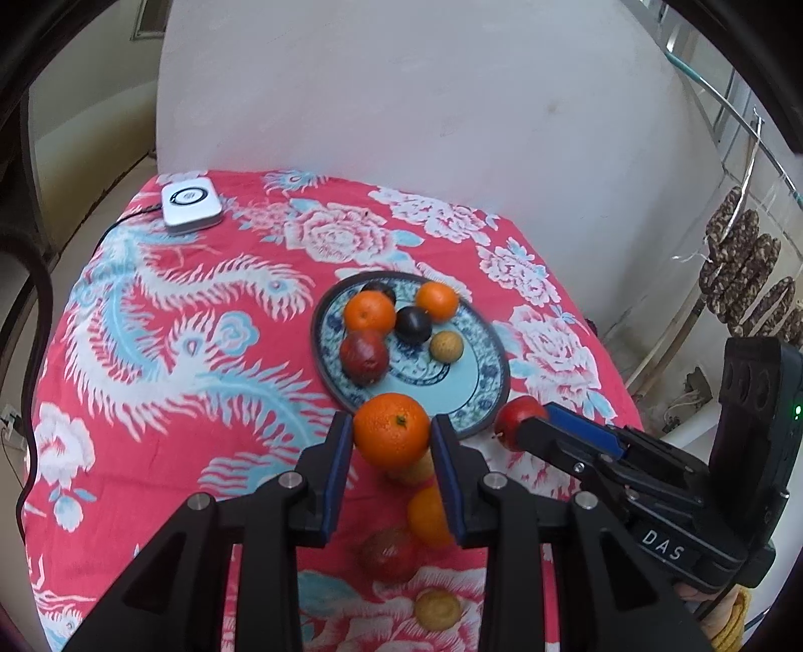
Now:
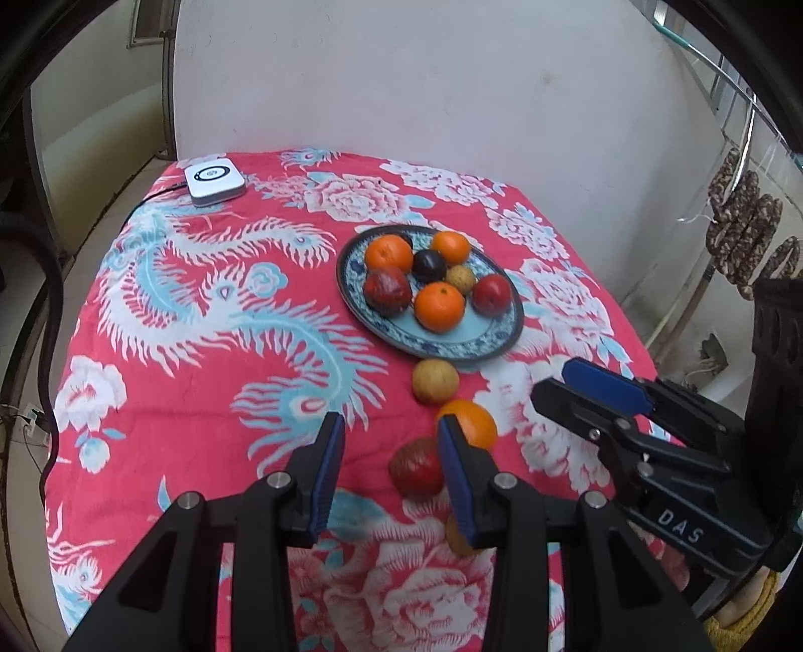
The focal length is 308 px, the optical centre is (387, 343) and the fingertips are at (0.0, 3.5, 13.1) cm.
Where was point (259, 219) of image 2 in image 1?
[233, 257]
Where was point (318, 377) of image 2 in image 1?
[288, 454]
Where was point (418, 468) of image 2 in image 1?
[387, 560]
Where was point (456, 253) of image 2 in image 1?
[443, 309]
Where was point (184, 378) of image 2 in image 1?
[150, 444]
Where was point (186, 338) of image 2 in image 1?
[152, 399]
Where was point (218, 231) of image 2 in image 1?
[189, 268]
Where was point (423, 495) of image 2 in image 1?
[392, 581]
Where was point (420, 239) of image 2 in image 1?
[405, 289]
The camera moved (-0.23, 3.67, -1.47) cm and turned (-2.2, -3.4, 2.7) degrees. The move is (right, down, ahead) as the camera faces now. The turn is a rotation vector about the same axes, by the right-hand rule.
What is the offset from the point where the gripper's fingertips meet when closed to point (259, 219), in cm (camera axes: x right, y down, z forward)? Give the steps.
Same point in image 1: (233, 257)
Lens distortion: too large to triangulate
Depth ~ 24.5 cm
Right of the camera ~ -11.6 cm
Down from the camera ~ -11.1 cm
From the fingertips = (right, down, depth) - fingertips = (-11.6, -11.1, 24.5) - (0.0, 3.5, 13.1) = (-11.6, -14.6, 11.4) cm
Would the fingertips close on that exact spot? no
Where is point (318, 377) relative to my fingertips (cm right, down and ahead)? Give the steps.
Same point in image 1: (288, 454)
Lens distortion: too large to triangulate
Depth ~ 17.2 cm
Right of the camera = (x - centre x) * depth / focal length = (318 - 387) * 17.2 / 308 = -3.9 cm
Down from the camera = (y - centre y) * depth / focal length = (377 - 343) * 17.2 / 308 = 1.9 cm
From the fingertips = (right, down, depth) - fingertips = (-3.9, 1.9, 17.2) - (0.0, 3.5, 13.1) = (-3.9, -1.6, 4.1) cm
Would the fingertips close on that exact spot? no
